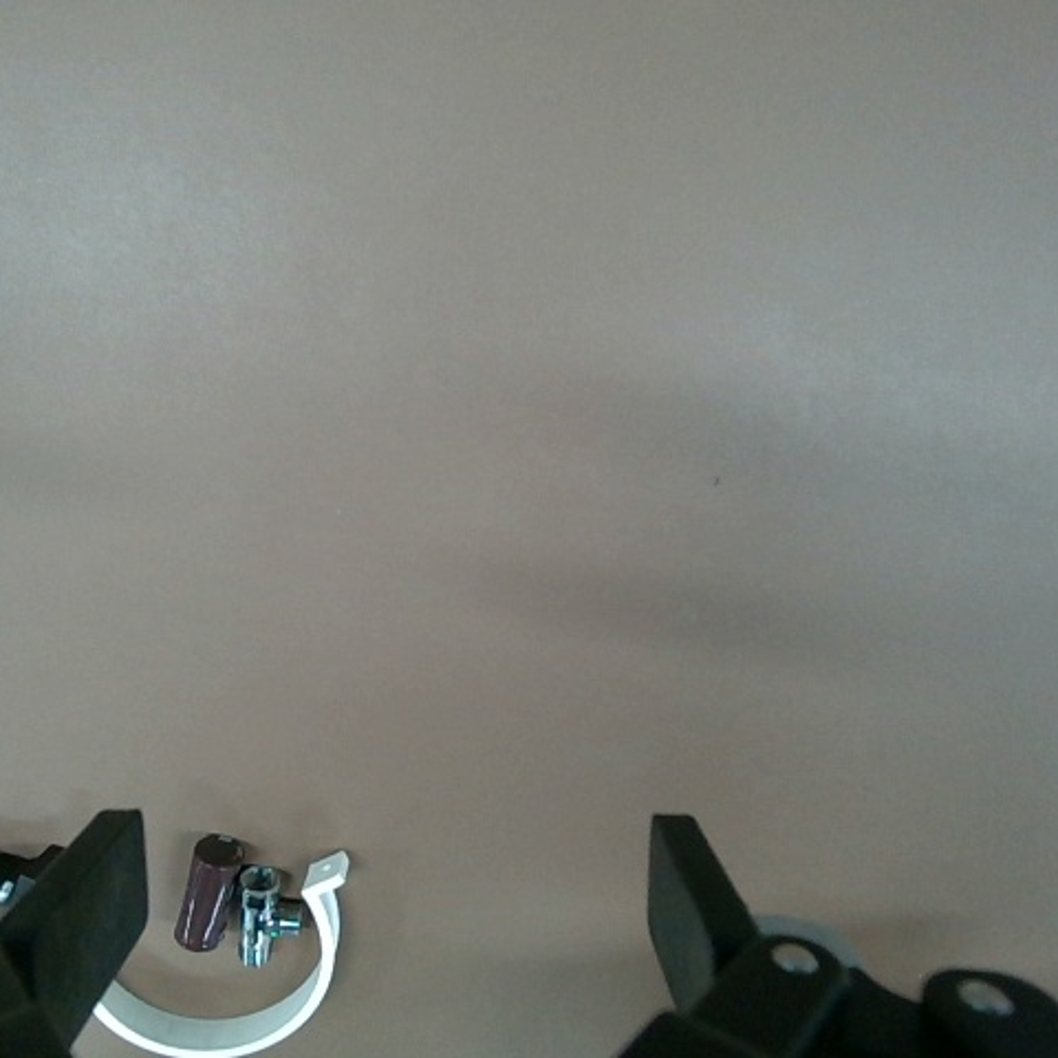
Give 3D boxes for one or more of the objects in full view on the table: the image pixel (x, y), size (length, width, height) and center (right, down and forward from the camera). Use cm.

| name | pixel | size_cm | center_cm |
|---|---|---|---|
| silver metal fitting | [267, 915] | [6.0, 3.7, 1.9] | [-15.2, 23.1, 49.6] |

